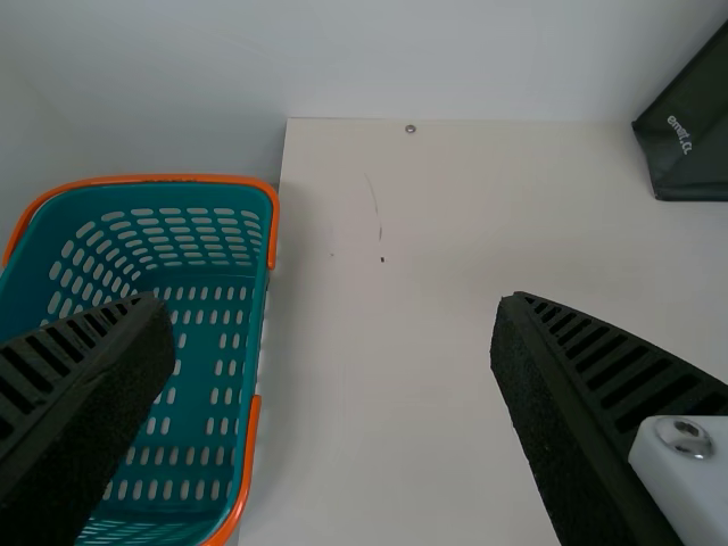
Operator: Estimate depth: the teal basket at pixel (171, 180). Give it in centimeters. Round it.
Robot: Its depth is about 52 cm.
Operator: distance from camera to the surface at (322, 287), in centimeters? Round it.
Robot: It's about 50 cm away.
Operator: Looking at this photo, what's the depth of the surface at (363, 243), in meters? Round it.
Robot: Approximately 0.53 m.
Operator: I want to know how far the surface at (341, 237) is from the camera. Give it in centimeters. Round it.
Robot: Maybe 53 cm.
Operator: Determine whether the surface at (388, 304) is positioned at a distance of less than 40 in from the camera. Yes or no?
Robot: yes
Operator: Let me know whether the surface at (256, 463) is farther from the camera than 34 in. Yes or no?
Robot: no
